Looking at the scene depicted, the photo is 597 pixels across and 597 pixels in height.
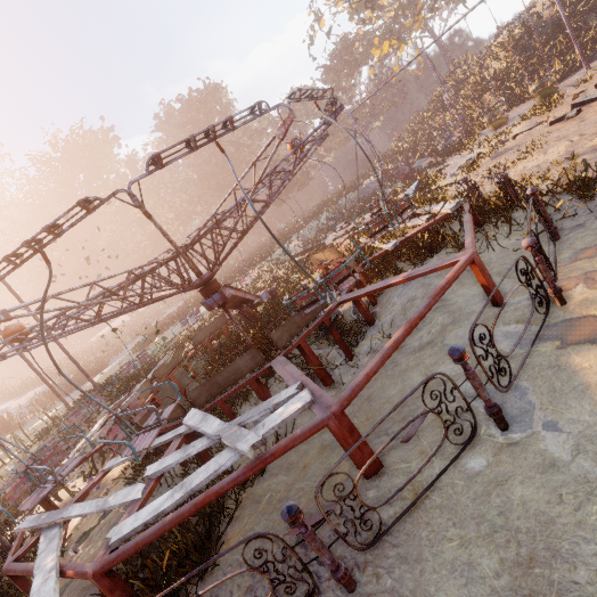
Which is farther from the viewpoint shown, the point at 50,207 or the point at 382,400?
the point at 50,207

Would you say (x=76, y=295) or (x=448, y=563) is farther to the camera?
(x=76, y=295)

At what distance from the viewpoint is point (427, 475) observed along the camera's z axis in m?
3.64

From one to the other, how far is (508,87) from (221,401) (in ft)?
95.1

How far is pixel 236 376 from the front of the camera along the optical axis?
6.41 metres

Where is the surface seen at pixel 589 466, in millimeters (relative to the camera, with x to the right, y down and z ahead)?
(2226, 1282, 2837)

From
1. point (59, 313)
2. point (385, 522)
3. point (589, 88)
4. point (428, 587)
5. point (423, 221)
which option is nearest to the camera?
point (428, 587)

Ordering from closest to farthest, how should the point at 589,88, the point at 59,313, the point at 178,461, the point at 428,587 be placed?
the point at 428,587
the point at 178,461
the point at 59,313
the point at 589,88

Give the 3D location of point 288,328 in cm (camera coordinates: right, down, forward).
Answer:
(-18, 53, 658)

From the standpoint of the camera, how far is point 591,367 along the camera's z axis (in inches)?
140

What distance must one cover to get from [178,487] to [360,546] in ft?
7.42

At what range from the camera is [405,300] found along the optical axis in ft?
23.8

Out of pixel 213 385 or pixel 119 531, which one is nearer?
pixel 119 531

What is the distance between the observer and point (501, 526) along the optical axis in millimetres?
2837

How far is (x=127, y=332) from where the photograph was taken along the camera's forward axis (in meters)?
49.5

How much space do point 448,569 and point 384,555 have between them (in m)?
0.57

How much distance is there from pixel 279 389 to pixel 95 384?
1220 centimetres

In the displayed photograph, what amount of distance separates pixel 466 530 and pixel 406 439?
1.37 metres

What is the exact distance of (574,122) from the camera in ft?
38.7

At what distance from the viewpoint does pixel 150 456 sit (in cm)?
729

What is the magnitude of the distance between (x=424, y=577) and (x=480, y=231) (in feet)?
21.5

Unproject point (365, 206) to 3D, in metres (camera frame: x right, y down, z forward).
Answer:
(4.39, -6.10, 24.01)

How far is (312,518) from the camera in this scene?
4145 millimetres
